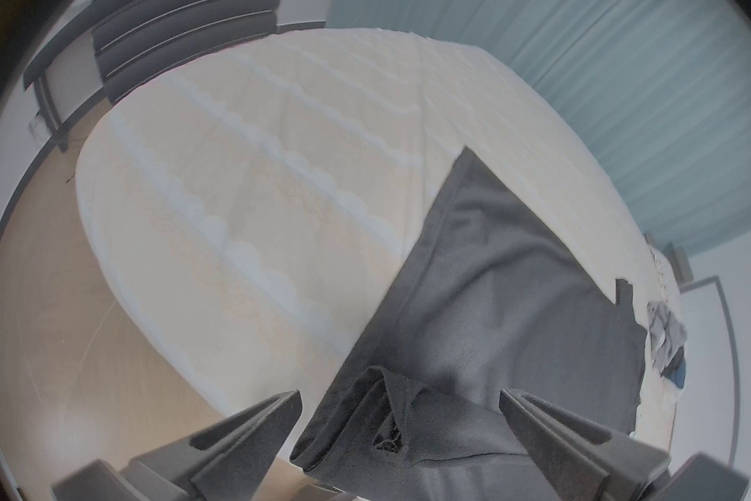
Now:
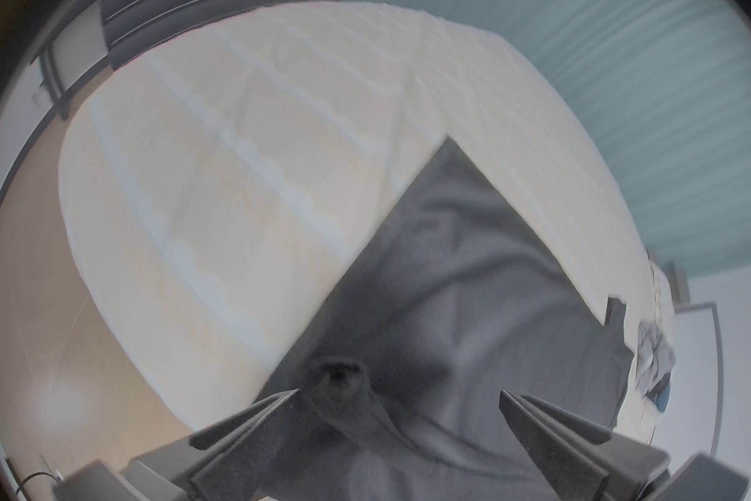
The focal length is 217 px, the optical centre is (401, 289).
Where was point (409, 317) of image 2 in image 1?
[459, 301]
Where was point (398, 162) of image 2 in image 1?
[428, 171]
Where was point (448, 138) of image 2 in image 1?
[466, 148]
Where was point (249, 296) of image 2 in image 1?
[318, 290]
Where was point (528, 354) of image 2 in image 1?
[556, 332]
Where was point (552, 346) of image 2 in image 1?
[574, 325]
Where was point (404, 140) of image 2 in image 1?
[428, 152]
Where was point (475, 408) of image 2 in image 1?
[520, 381]
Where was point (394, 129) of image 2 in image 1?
[419, 142]
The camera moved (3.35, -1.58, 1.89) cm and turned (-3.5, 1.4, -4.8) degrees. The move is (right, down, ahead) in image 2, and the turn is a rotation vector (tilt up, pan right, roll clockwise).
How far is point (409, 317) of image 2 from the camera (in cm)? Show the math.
In image 1: (459, 301)
Lens distortion: small
With the camera's turn undone = (459, 301) rotated by (3.5, -1.4, 4.8) degrees = (453, 292)
Disparity in x = 453 - 409 = 44 px
Pixels from centre = 453 - 401 = 52 px
Depth = (focal length × move right - pixels from centre × move ahead) / disparity = (217 × 3.35 - 52 × 1.89) / 44 = (726.95 - 98.28) / 44 = 628.67 / 44 = 14.3 cm
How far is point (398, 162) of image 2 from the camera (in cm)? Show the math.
In image 1: (428, 171)
Lens distortion: too large to triangulate
Estimated depth ≈ 16.7 cm
